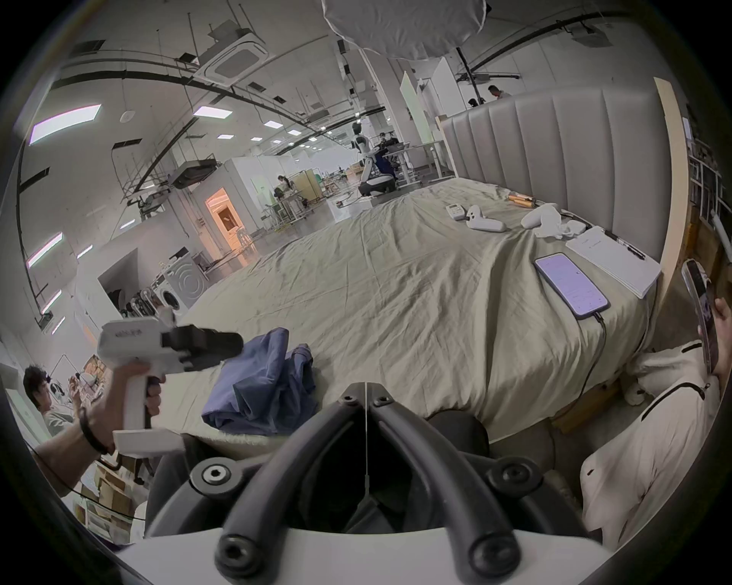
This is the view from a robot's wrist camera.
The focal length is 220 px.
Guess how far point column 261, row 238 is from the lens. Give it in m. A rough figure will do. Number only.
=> 6.0
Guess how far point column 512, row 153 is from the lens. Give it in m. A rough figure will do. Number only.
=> 0.5
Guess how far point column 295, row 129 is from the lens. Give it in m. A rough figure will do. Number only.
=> 5.9
